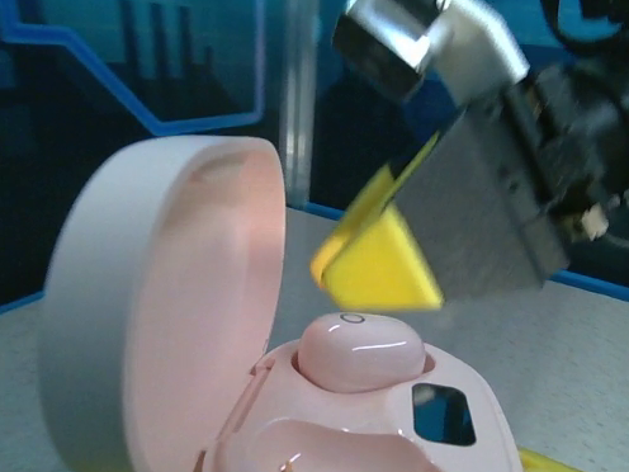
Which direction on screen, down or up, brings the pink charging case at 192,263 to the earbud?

down

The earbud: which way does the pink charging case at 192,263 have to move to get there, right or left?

right

